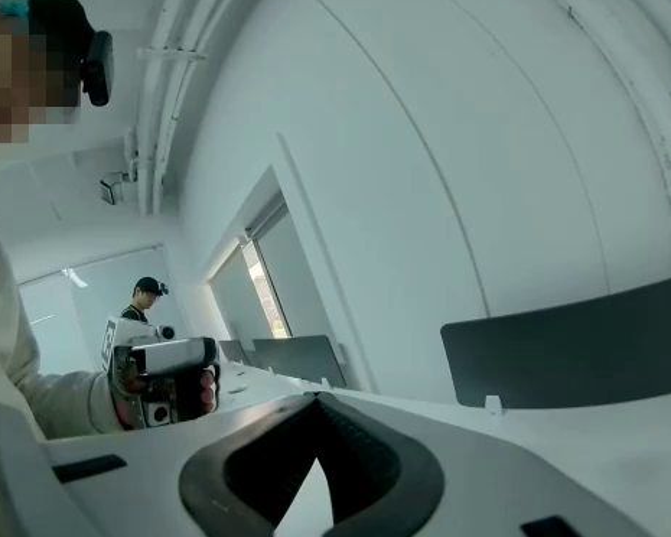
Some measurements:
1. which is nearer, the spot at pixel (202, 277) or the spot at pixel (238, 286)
spot at pixel (238, 286)
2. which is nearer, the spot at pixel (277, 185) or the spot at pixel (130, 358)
spot at pixel (130, 358)
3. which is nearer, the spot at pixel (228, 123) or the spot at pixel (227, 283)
spot at pixel (228, 123)
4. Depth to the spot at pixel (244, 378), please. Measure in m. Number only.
1.30
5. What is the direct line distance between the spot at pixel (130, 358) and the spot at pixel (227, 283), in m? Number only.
1.99
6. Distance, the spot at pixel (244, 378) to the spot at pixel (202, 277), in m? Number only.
1.39
